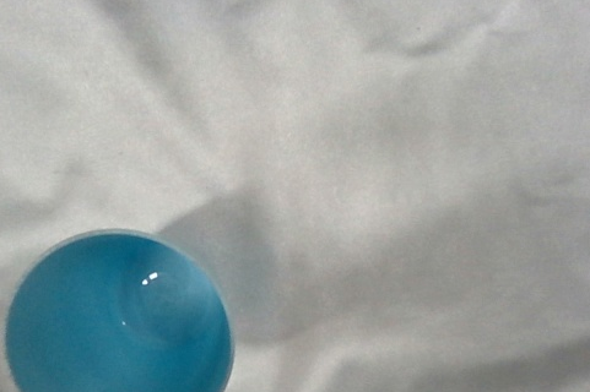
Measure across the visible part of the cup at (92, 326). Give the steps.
Physical span ≈ 7.9 cm
Endpoints: (15, 295), (226, 382)
Apparent span = √((226 - 15)² + (382 - 295)²) = 228 px
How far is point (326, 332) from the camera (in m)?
0.240
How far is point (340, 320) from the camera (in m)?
0.240
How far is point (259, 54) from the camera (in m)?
0.227
